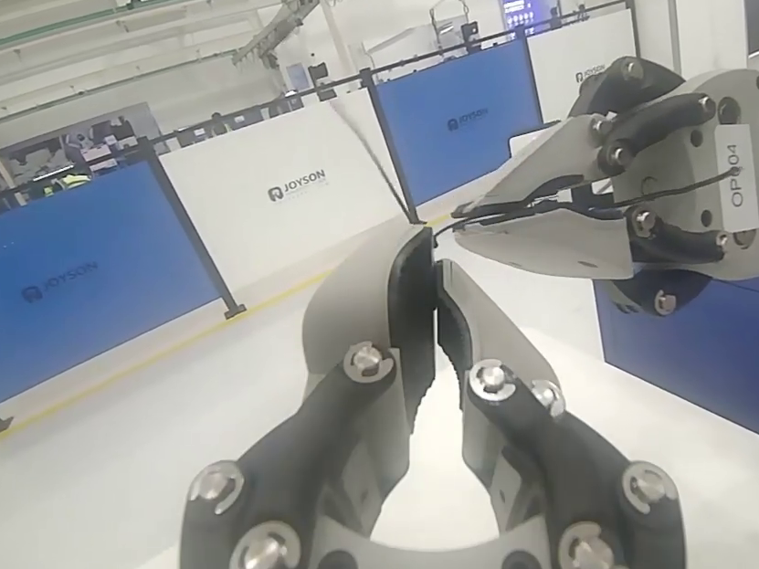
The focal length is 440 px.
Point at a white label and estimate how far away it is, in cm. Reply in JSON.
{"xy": [736, 166], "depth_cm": 17.5}
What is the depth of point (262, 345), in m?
2.425
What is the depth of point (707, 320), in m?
0.500
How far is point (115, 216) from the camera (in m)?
2.442
